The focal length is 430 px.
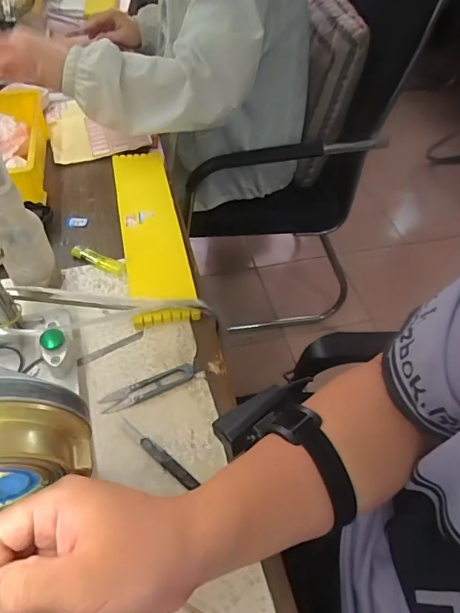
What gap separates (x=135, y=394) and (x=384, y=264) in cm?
146.7

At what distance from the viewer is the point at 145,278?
0.736 meters

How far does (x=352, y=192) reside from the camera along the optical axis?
1.052 meters

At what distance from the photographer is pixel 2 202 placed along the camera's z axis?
442mm

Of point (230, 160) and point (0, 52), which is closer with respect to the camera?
point (0, 52)

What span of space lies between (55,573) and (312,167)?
103.1 cm

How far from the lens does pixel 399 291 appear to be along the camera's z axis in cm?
175.2

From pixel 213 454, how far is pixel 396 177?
1.969m

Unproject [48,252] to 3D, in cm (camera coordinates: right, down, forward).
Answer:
(-21.6, -6.4, 51.0)

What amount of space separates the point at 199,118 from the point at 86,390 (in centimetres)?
45.8

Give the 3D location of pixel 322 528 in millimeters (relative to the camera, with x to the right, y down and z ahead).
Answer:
(66, 159, 308)

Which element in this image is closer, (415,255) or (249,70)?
(249,70)

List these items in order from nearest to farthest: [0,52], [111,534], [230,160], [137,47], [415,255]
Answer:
1. [111,534]
2. [0,52]
3. [230,160]
4. [137,47]
5. [415,255]

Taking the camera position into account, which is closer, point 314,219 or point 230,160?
point 230,160

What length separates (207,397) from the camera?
1.508 feet

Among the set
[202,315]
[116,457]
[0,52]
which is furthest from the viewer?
[0,52]

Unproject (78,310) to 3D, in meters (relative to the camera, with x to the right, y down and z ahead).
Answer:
(-0.181, 0.005, 0.512)

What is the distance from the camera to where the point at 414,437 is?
1.141 ft

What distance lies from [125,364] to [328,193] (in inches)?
30.37

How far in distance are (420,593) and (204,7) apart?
2.583ft

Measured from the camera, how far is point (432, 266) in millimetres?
1737

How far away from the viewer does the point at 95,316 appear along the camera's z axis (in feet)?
1.694

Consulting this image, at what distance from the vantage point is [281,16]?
79.7cm
